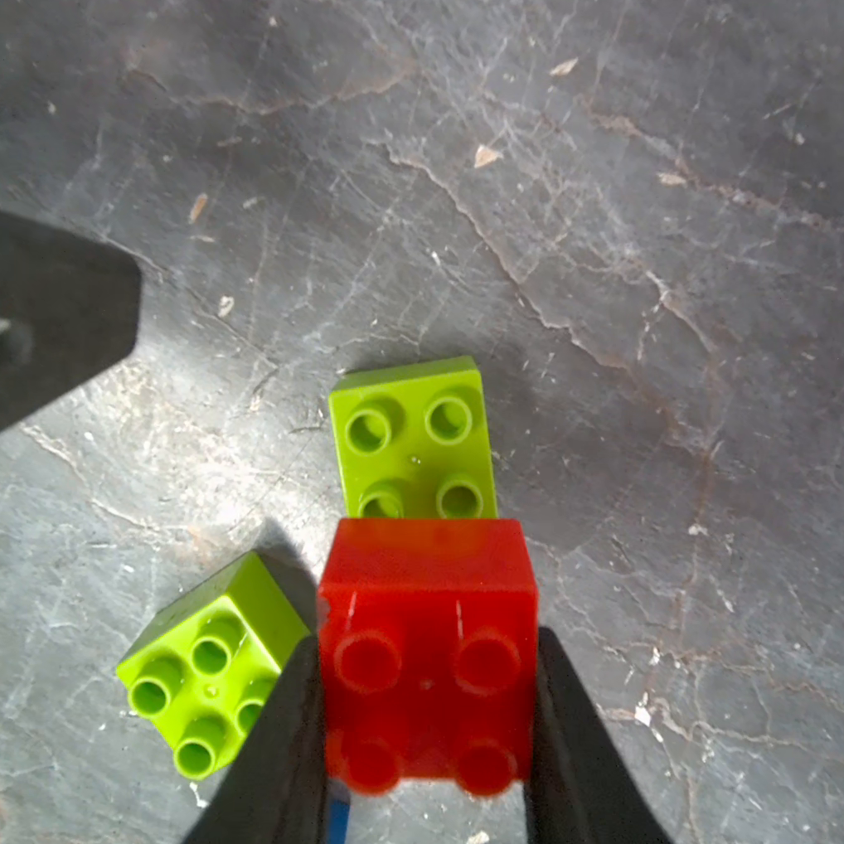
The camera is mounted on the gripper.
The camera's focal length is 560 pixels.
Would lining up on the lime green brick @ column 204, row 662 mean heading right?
no
